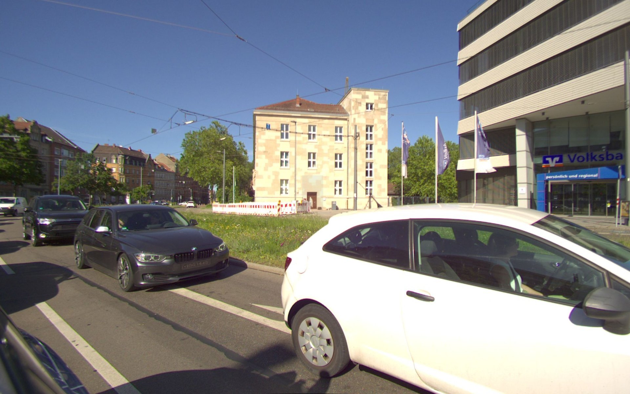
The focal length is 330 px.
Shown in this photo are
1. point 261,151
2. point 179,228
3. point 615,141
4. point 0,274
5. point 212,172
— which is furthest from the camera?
point 212,172

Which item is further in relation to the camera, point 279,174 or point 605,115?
point 279,174

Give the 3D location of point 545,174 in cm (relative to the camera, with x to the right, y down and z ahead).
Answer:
(1922, -169, 2673)

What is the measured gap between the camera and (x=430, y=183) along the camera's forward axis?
65695 mm

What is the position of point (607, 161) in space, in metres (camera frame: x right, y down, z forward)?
(25.45, -2.85, 28.04)

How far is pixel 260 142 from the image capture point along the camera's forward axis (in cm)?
4167

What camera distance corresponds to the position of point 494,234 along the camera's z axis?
248 cm

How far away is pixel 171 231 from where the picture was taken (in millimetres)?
5955

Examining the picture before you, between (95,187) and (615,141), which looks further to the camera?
(95,187)

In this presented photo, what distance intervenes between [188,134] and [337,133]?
37.8 metres

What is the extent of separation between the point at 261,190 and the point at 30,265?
33.9 metres

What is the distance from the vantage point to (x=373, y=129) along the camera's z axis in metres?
42.8

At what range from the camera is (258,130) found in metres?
41.6

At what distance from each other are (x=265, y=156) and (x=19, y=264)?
34.5 meters

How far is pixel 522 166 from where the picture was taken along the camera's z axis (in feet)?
93.1

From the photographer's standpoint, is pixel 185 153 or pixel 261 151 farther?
pixel 185 153

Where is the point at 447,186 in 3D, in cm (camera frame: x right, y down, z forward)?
(2700, -192, 6448)

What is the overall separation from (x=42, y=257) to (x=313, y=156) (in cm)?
3732

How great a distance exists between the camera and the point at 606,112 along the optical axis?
26320 millimetres

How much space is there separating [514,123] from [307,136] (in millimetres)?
22983

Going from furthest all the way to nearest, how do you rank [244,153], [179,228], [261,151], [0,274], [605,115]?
[244,153], [261,151], [605,115], [0,274], [179,228]

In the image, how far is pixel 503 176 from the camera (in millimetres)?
32519

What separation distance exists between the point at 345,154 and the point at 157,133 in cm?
2712
